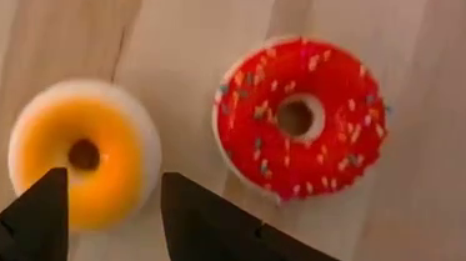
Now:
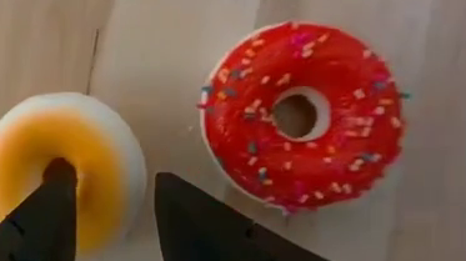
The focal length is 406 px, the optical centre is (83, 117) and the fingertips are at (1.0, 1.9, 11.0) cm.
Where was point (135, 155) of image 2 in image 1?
[152, 141]
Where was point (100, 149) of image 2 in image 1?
[120, 133]
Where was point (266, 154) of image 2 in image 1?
[269, 150]
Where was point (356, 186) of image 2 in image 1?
[341, 182]
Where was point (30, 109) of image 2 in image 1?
[60, 94]
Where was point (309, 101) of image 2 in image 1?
[308, 107]
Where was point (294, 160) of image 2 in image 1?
[292, 157]
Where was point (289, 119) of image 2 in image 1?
[288, 118]
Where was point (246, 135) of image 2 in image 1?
[253, 132]
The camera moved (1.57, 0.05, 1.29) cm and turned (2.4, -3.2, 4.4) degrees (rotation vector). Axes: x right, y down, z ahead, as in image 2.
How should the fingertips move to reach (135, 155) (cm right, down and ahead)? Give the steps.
Same point in image 1: (152, 141)
Lens distortion: small
Corrected for the turn = (152, 141) rotated by (-2.4, 3.2, -4.4) degrees = (178, 152)
Shift in x = 178 - 135 = 43 px
Pixels from centre = 178 - 83 = 95 px
Depth = (focal length · move right - pixels from centre · move ahead) / shift = (406 · 1.57 - 95 · 1.29) / 43 = (637.42 - 122.55) / 43 = 514.87 / 43 = 12.0 cm
Right of the camera = (x - centre x) · depth / focal length = (135 - 83) · 12.0 / 406 = 1.5 cm
Down from the camera = (y - centre y) · depth / focal length = (155 - 117) · 12.0 / 406 = 1.1 cm
Offset = (right, down, depth) - fingertips = (1.5, 1.1, 12.0) - (1.0, 1.9, 11.0) = (0.5, -0.8, 1.0) cm
If I closed now, would that point be between the fingertips? maybe
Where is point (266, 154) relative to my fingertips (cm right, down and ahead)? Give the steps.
Same point in image 1: (269, 150)
Lens distortion: small
Corrected for the turn = (269, 150) rotated by (-2.4, 3.2, -4.4) degrees = (301, 153)
Shift in x = 301 - 266 = 35 px
Pixels from centre = 301 - 83 = 218 px
Depth = (focal length · move right - pixels from centre · move ahead) / shift = (406 · 1.57 - 218 · 1.29) / 35 = (637.42 - 281.22) / 35 = 356.2 / 35 = 10.2 cm
Right of the camera = (x - centre x) · depth / focal length = (266 - 83) · 10.2 / 406 = 4.6 cm
Down from the camera = (y - centre y) · depth / focal length = (154 - 117) · 10.2 / 406 = 0.9 cm
Offset = (right, down, depth) - fingertips = (4.6, 0.9, 10.2) - (1.0, 1.9, 11.0) = (3.6, -1.0, -0.8) cm
If I closed now, would that point be between the fingertips? maybe
